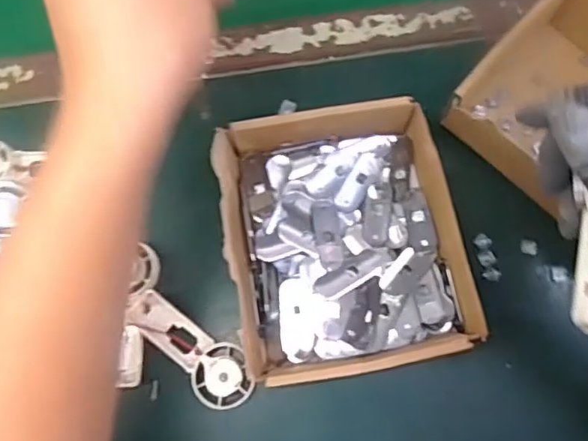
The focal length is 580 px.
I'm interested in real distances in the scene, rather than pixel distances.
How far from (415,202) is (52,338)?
0.837 ft

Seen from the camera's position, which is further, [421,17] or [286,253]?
[421,17]

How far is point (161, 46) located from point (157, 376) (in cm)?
23.3

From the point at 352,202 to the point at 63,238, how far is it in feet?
0.728

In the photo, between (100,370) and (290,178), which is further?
(290,178)

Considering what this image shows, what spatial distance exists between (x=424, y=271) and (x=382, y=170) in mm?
78

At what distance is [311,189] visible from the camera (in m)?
0.414

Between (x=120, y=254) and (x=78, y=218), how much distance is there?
3.0cm

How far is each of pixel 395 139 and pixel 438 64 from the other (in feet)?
0.279

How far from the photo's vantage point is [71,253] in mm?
242

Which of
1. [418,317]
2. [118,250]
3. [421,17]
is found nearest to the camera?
[118,250]

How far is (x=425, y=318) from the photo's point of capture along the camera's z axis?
15.16 inches

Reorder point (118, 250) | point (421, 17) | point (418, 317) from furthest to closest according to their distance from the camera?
point (421, 17) → point (418, 317) → point (118, 250)

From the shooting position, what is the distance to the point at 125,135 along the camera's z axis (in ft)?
0.802

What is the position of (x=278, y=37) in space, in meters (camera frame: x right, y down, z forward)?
(-0.012, -0.149, 0.453)

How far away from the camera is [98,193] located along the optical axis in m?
0.242

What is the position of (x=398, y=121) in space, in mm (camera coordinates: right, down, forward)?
(74, -70, 397)

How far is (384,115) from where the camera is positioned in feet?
1.297

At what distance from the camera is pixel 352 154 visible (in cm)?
42.3

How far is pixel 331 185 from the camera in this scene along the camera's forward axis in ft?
1.360

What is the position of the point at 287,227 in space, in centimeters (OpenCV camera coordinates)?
(-0.4, 0.4, 40.6)

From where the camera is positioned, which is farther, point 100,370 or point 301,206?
point 301,206

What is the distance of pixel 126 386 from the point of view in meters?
0.387
